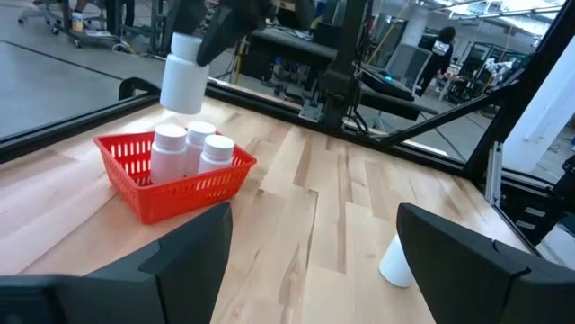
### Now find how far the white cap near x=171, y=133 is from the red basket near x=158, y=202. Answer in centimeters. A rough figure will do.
approximately 9 cm

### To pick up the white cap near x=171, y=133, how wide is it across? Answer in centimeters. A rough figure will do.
approximately 3 cm

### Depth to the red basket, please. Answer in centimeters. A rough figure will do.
approximately 29 cm

